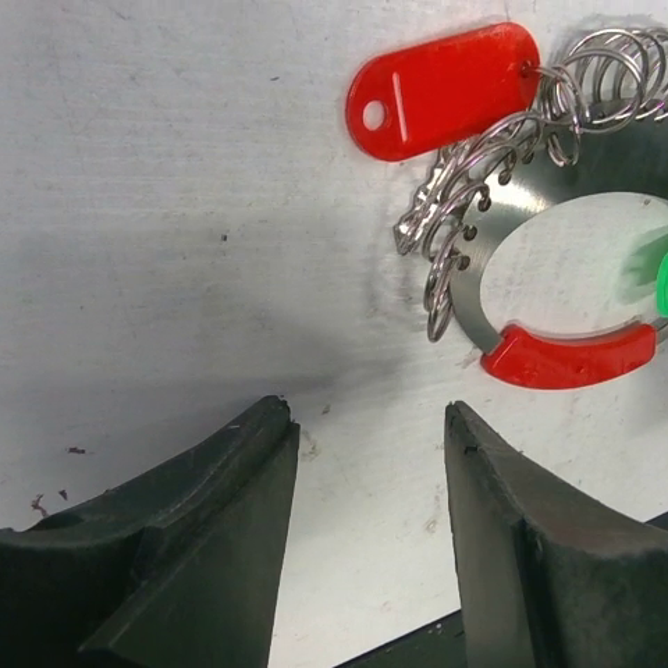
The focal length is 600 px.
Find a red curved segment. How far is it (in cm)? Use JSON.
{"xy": [535, 362], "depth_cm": 19.1}
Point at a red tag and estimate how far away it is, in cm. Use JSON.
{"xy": [432, 91], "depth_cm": 12.8}
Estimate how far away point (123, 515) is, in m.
0.076
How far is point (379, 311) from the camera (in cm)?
15.4
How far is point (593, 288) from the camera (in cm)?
19.8
